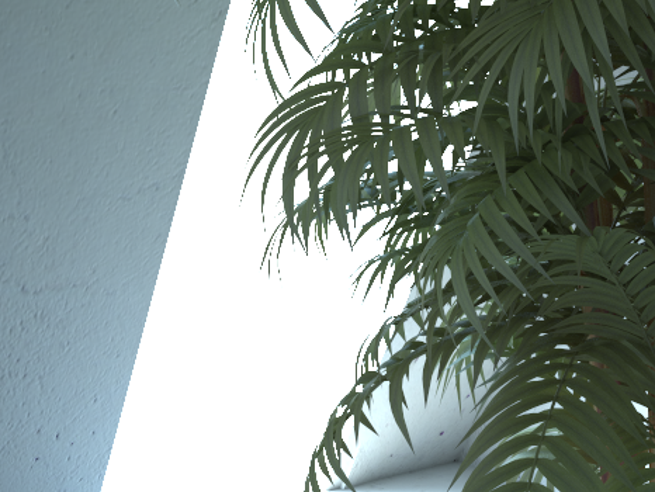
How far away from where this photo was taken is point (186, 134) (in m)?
2.22

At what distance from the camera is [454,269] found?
1.04 m

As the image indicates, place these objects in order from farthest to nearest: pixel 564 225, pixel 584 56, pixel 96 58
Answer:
pixel 96 58 → pixel 564 225 → pixel 584 56

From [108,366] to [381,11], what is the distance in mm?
1456

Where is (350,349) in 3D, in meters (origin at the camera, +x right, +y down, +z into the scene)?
(0.06, 0.26, 3.10)

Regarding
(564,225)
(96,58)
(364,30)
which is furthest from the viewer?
(96,58)

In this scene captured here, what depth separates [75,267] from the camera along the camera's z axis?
2.31 m

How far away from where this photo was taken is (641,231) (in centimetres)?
121

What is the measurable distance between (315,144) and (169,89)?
1.17 meters

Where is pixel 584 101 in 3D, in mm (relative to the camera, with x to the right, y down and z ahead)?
(242, -136, 1187)

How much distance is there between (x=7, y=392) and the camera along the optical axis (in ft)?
8.03

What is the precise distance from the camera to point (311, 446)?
3314 millimetres

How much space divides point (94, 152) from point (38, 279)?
0.96 feet

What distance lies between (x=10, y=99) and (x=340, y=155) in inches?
46.1

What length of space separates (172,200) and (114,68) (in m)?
0.34

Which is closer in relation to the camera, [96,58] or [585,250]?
[585,250]

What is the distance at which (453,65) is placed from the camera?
3.40 feet

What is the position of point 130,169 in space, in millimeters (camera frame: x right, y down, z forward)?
(-352, -136, 2210)

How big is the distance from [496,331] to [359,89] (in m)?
0.33

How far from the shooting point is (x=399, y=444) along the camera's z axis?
330cm

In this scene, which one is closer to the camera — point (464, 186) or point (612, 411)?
point (612, 411)

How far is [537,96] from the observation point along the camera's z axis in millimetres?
1037

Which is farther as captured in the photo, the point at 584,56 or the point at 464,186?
the point at 464,186
